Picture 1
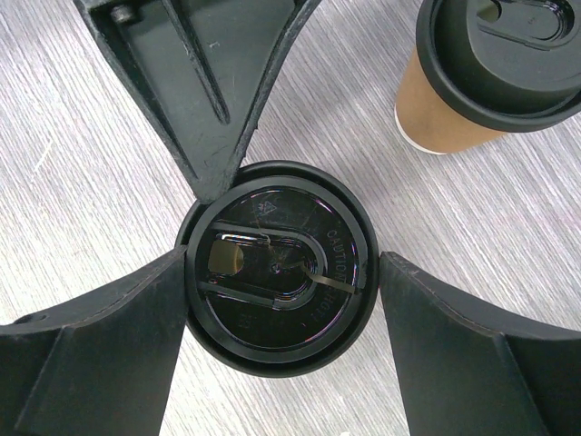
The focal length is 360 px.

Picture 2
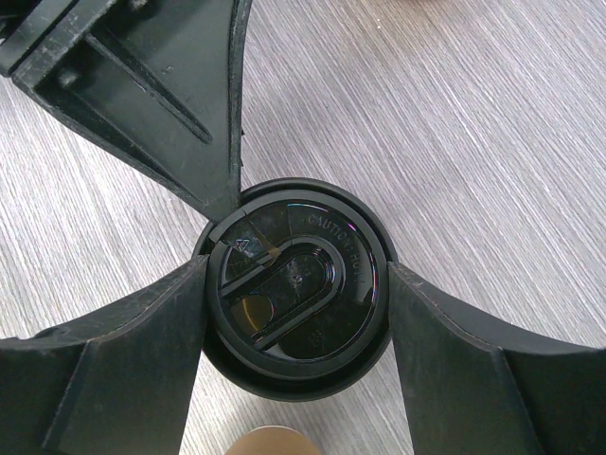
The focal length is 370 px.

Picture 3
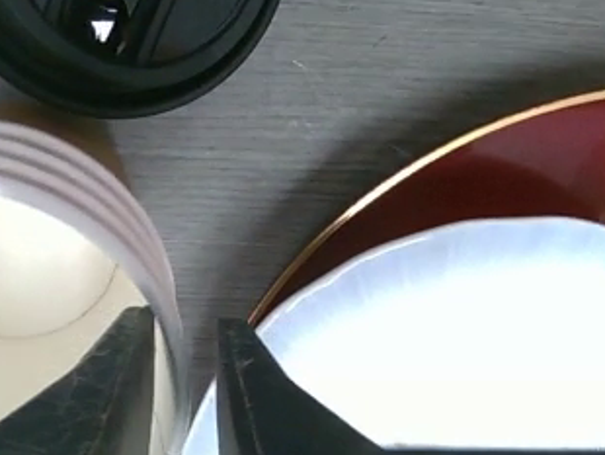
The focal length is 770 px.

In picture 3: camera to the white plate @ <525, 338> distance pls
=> Approximately 270 millimetres
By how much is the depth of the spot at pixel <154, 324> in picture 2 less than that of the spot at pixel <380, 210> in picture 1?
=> 152 millimetres
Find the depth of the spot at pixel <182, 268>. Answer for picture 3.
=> Approximately 271 millimetres
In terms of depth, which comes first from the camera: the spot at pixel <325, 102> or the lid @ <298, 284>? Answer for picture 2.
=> The lid @ <298, 284>
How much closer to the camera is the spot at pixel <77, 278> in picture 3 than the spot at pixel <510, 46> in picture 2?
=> 77 millimetres
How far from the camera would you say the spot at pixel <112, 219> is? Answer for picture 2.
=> Approximately 246 millimetres
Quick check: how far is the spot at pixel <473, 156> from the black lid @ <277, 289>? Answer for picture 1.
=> Approximately 183 millimetres
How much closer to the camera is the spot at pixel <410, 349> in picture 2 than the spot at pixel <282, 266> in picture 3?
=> 163 millimetres
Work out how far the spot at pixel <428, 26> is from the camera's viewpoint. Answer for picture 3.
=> Approximately 258 millimetres
